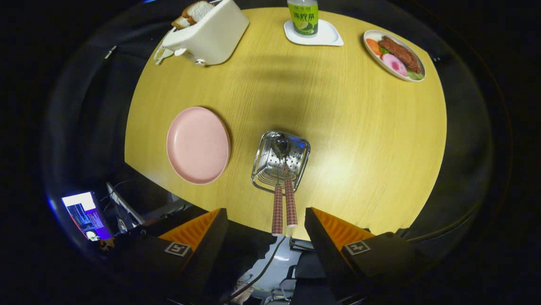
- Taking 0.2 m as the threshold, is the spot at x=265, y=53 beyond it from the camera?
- Yep.
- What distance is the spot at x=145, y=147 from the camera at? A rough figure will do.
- ~0.43 m.
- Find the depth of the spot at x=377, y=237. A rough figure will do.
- ~0.07 m.
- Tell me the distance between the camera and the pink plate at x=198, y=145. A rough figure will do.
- ~0.37 m.
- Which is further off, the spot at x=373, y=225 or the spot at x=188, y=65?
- The spot at x=188, y=65.
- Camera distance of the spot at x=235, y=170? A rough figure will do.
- ~0.35 m.
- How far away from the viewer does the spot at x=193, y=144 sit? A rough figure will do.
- ~0.37 m.
